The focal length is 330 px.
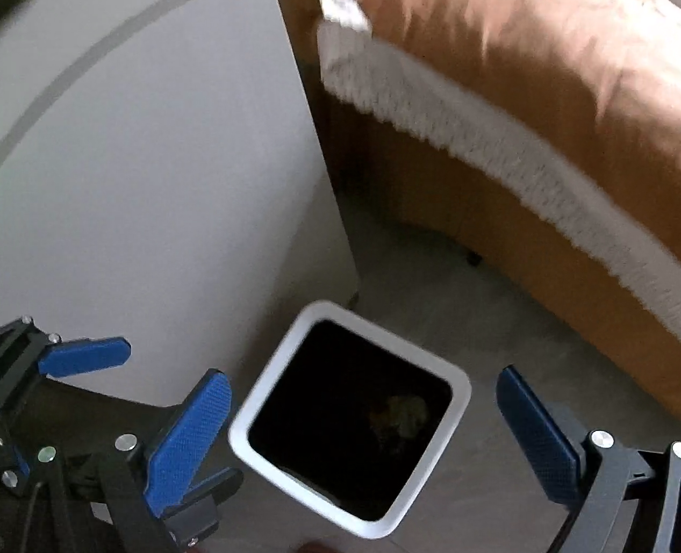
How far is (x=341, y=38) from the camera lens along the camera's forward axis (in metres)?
0.297

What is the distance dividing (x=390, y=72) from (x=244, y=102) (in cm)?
17.8

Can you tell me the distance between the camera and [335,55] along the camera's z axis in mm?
316

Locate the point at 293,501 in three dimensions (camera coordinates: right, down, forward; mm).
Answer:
(-98, 430, 525)

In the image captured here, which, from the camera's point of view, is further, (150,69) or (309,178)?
(309,178)

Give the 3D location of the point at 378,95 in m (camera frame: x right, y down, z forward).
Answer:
(0.039, -0.203, 0.329)

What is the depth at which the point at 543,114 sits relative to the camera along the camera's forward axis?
0.225 meters

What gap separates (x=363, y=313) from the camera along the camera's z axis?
2.199ft

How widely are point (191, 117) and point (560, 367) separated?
2.309ft

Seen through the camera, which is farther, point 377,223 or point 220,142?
point 377,223

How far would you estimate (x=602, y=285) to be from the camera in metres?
0.314

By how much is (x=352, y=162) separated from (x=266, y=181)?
1.022ft

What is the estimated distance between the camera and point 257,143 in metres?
0.244

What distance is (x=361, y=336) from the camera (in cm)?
35.2

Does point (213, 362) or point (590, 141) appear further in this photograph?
point (213, 362)

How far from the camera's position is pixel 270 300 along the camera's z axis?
0.393 m

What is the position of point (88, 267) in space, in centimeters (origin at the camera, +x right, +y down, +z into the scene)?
(-17.9, -0.7, 18.4)

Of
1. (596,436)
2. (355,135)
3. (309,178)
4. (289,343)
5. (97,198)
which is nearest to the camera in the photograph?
(596,436)

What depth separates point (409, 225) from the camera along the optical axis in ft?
2.429

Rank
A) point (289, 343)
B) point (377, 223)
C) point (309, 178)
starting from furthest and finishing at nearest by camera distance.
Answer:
point (377, 223)
point (289, 343)
point (309, 178)

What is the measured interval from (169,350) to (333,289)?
0.902 feet

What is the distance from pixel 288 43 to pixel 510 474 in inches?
27.69

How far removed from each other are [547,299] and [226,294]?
467mm
